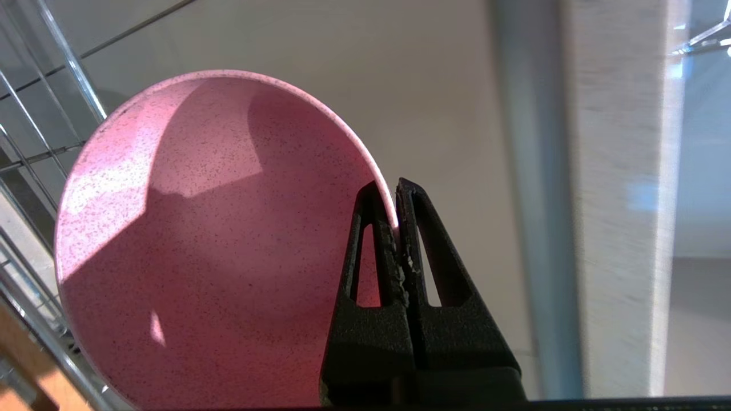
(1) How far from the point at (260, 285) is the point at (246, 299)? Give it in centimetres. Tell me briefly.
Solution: roughly 1.0 cm
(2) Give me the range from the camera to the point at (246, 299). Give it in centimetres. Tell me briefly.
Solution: Depth: 17.8 cm.
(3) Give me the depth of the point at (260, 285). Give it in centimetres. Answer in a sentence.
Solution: Its depth is about 18.0 cm.
